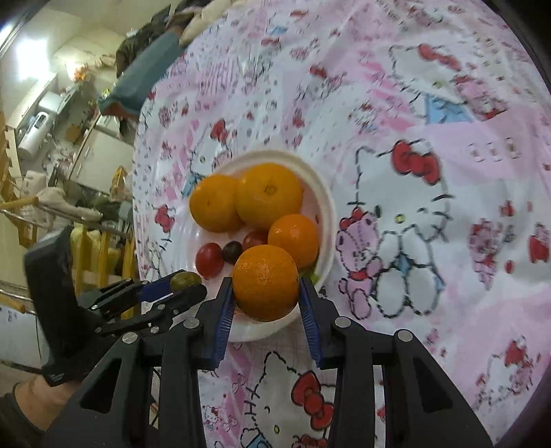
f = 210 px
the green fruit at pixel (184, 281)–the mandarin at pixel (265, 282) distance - 11.1 cm.
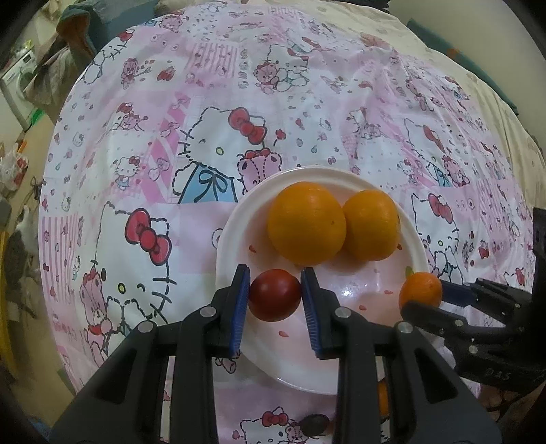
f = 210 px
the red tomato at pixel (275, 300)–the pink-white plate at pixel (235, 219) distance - 7.3 cm.
